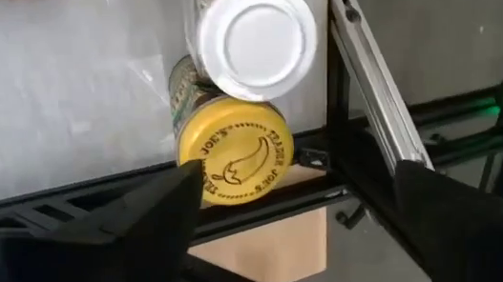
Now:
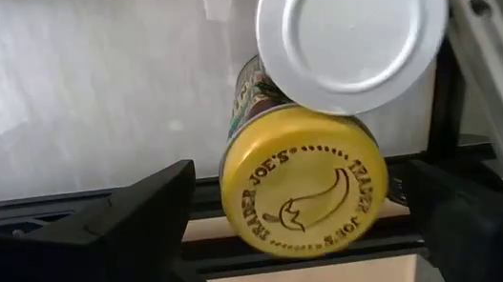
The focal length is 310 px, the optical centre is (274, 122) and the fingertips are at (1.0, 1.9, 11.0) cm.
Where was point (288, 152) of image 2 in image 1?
[227, 129]
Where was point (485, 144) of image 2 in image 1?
[364, 116]
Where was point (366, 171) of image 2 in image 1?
[279, 137]
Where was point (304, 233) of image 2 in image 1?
[241, 185]
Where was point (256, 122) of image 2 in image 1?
[201, 111]
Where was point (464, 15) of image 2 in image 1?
[342, 21]
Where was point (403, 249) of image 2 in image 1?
[318, 202]
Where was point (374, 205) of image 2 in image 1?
[286, 160]
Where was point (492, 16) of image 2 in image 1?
[360, 22]
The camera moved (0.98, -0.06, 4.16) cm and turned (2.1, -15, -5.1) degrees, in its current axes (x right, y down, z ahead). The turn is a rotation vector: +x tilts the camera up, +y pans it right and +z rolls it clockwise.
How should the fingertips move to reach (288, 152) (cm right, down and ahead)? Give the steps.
Same point in image 1: (227, 129)
Lens distortion: small, but the shift is too small to rely on once the turn is undone
Depth ~ 9.0 cm
Right of the camera = (x - centre x) * depth / focal length = (288 - 274) * 9.0 / 310 = 0.4 cm
Down from the camera = (y - centre y) * depth / focal length = (152 - 122) * 9.0 / 310 = 0.9 cm
From the fingertips = (right, down, depth) - fingertips = (0.4, 0.9, 9.0) - (1.0, 1.9, 11.0) = (-0.6, -1.0, -2.0) cm
Between the fingers? maybe
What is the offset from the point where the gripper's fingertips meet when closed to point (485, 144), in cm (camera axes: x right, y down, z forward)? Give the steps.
Same point in image 1: (364, 116)
Lens distortion: small, but the shift is too small to rely on once the turn is undone
Depth ~ 21.2 cm
Right of the camera ~ 14.6 cm
Down from the camera ~ 1.5 cm
From the fingertips = (right, down, depth) - fingertips = (14.6, 1.5, 21.2) - (1.0, 1.9, 11.0) = (13.6, -0.4, 10.2) cm
Between the fingers? no
